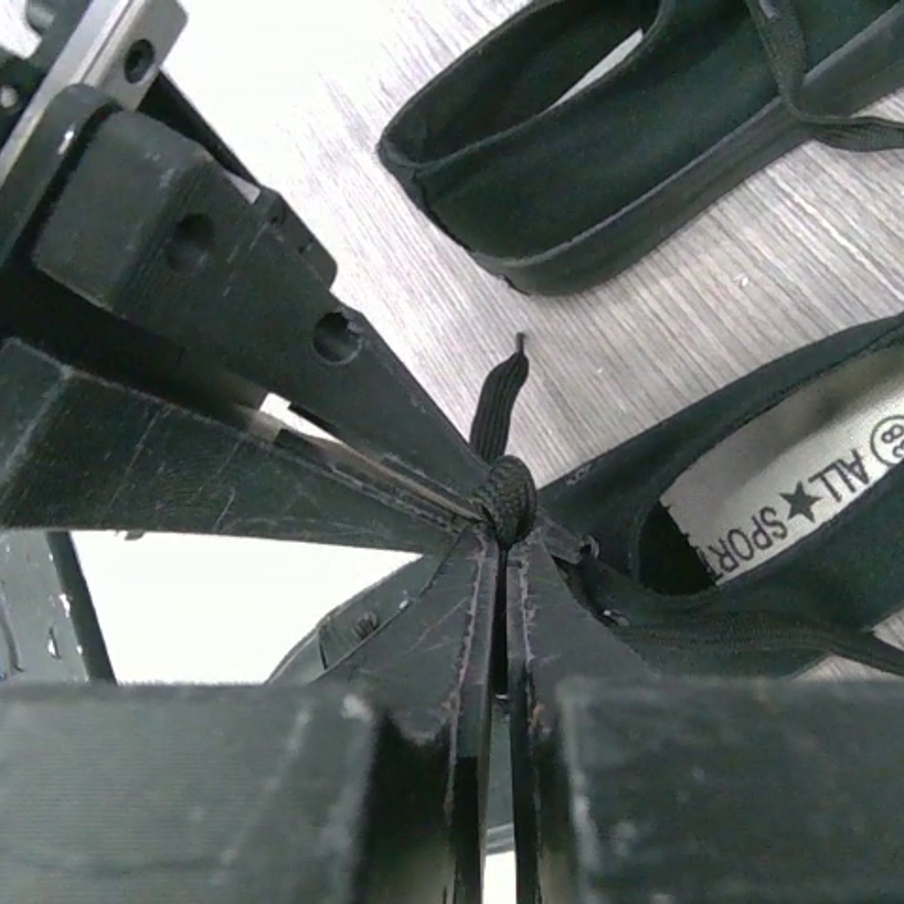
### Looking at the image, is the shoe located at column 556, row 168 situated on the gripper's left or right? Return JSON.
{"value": "right"}

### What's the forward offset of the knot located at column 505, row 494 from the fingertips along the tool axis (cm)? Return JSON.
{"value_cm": 1.3}

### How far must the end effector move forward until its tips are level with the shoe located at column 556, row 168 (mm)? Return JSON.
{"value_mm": 130}

